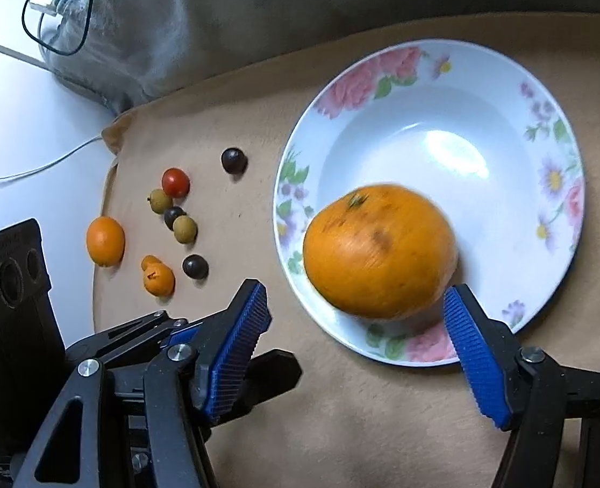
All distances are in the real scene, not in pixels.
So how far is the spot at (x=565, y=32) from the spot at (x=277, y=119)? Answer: around 23.4 cm
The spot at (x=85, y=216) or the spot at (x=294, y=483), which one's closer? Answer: the spot at (x=294, y=483)
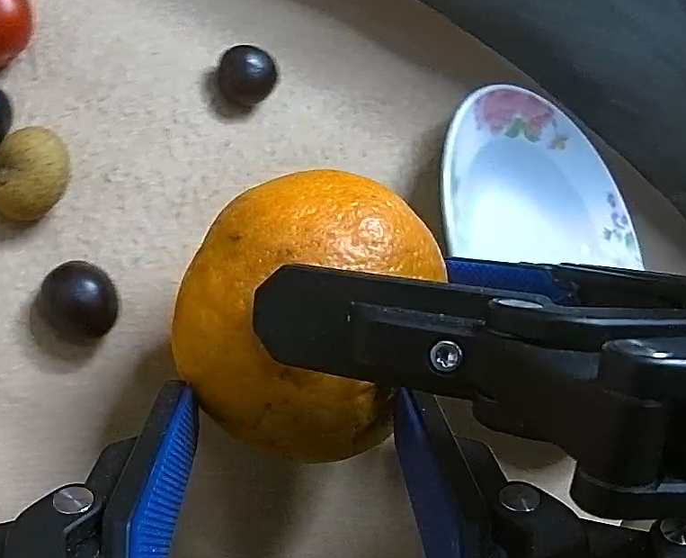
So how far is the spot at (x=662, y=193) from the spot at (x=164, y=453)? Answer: around 41.2 cm
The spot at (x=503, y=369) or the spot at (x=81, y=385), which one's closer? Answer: the spot at (x=503, y=369)
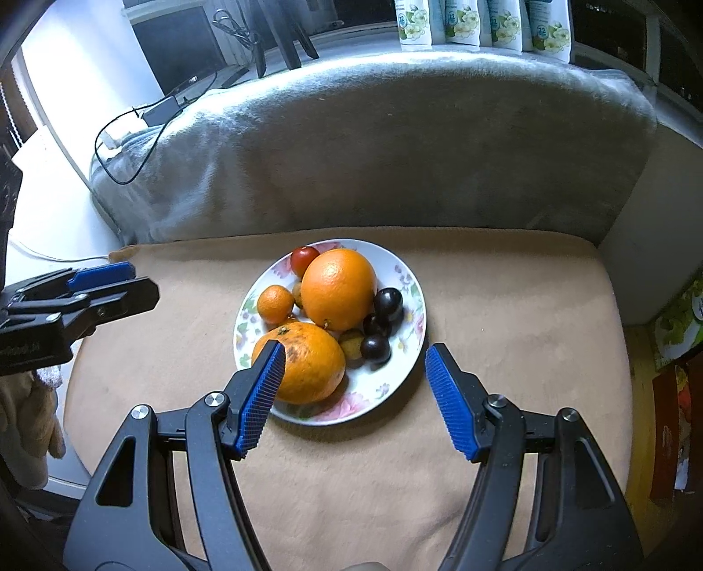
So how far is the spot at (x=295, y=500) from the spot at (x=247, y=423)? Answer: around 18.9 cm
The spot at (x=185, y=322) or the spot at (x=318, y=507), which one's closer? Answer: the spot at (x=318, y=507)
